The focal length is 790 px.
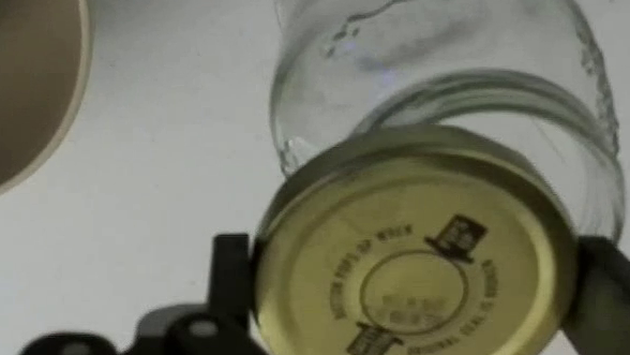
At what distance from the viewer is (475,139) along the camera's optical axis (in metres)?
0.15

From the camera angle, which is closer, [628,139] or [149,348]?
[149,348]

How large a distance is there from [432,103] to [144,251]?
0.23 meters

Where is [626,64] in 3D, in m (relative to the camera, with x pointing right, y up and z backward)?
(0.125, 0.045, -0.325)

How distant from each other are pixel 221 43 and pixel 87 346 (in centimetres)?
21.8

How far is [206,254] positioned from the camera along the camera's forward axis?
0.36 meters

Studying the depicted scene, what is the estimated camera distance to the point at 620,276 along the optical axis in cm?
14.5

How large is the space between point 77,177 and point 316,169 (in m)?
0.22

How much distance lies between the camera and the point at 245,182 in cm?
34.5

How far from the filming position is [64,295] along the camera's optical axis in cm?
37.2

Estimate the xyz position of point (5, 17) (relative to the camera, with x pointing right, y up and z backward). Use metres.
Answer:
(-0.112, 0.058, -0.281)

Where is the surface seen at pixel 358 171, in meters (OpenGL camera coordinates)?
(0.008, 0.001, -0.144)

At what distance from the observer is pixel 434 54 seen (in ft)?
0.58

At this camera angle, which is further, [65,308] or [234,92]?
[65,308]

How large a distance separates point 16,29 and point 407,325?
196mm

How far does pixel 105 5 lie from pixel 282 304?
194 mm

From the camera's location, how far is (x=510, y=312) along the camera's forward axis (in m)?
0.16

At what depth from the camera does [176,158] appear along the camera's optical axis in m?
0.34

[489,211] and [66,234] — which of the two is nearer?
[489,211]

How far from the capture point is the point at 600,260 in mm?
152

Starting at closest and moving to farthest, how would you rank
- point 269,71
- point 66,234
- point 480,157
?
point 480,157 < point 269,71 < point 66,234

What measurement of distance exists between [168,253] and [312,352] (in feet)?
0.71

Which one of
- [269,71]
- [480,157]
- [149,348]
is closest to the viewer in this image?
[149,348]
